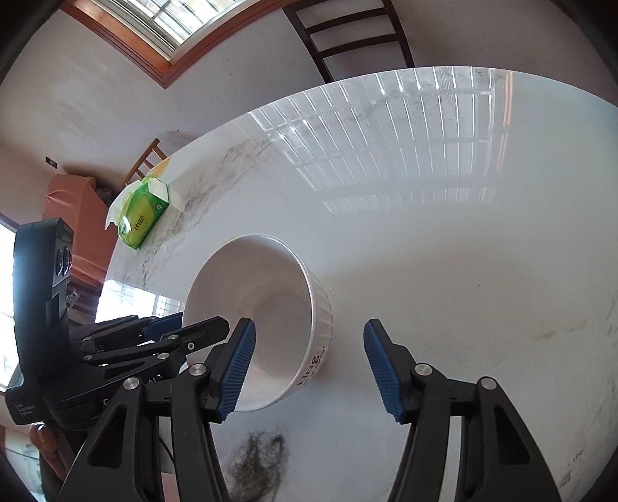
Pixel (325, 365) is how far from the camera?
(A) 162 mm (B) 78 mm
Answer: (A) 162 mm
Seen from the camera, which is farther off, pixel (411, 130) or pixel (136, 260)?
(A) pixel (136, 260) (B) pixel (411, 130)
Answer: (A) pixel (136, 260)
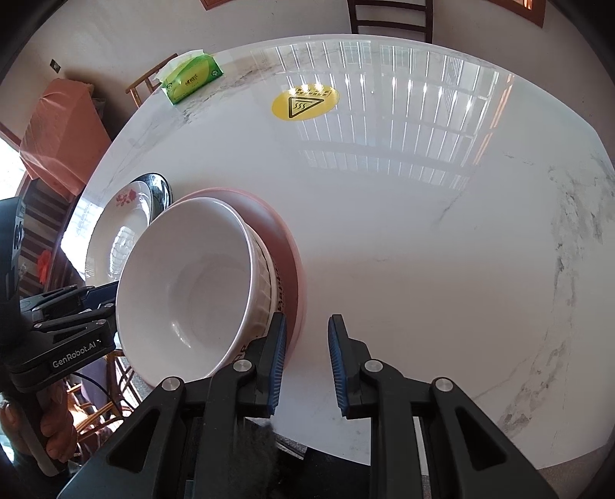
Pixel (284, 65) is how far from the camera?
(A) 1395 mm (B) 685 mm (C) 2839 mm (D) 337 mm
Answer: (D) 337 mm
Seen from the camera, which is farther off, pixel (426, 255) or pixel (203, 261)?
(A) pixel (203, 261) (B) pixel (426, 255)
Answer: (B) pixel (426, 255)
